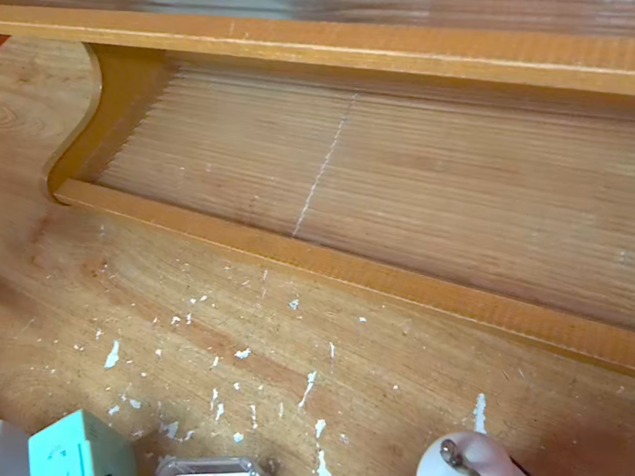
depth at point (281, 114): 46.5 cm
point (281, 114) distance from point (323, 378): 23.6 cm
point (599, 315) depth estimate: 28.5 cm
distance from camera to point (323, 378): 32.3 cm
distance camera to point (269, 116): 46.9 cm
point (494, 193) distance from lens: 35.1 cm
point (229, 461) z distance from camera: 28.7 cm
